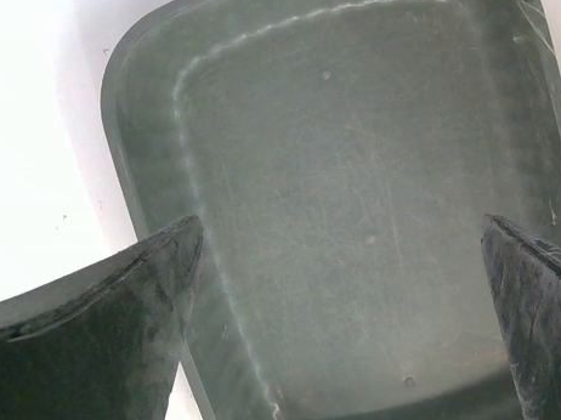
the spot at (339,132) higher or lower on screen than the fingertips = Higher.
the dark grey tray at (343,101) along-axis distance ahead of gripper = 160 mm.
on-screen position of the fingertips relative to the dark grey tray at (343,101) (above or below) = Below.
